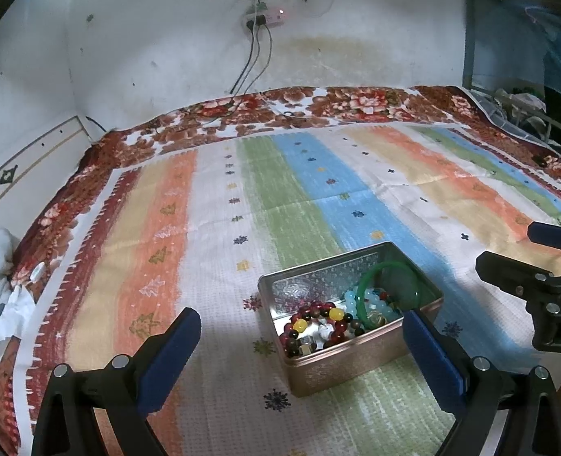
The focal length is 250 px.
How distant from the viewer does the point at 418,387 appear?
6.47 inches

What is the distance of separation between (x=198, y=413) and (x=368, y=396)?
0.497 feet

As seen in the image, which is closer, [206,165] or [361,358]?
[361,358]

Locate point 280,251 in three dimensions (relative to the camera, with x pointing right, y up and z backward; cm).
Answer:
(0.0, -3.2, -33.9)

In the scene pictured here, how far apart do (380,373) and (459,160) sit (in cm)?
63.7

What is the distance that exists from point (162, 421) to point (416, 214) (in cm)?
44.9

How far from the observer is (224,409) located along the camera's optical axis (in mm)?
172

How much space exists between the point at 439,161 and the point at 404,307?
1.666 ft

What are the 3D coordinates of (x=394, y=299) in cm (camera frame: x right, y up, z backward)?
(12.2, -7.6, -24.0)

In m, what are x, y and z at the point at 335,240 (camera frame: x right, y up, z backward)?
(0.077, -0.017, -0.348)

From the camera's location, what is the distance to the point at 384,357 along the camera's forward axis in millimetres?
183

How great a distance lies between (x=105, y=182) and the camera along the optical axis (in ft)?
2.11

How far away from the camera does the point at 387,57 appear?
97.6 centimetres

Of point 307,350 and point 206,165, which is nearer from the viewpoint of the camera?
point 307,350

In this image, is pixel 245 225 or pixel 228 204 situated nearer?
pixel 245 225

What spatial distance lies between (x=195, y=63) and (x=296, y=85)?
48.8 centimetres

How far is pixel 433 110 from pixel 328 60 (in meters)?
0.55

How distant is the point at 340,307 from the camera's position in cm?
25.1

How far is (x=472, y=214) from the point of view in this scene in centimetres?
35.8

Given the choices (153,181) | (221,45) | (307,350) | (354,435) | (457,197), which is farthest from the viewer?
(221,45)

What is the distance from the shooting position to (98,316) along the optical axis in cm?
26.0

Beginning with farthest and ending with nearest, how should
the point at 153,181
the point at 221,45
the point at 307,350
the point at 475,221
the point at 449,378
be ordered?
the point at 221,45
the point at 153,181
the point at 475,221
the point at 307,350
the point at 449,378

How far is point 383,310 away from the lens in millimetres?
236
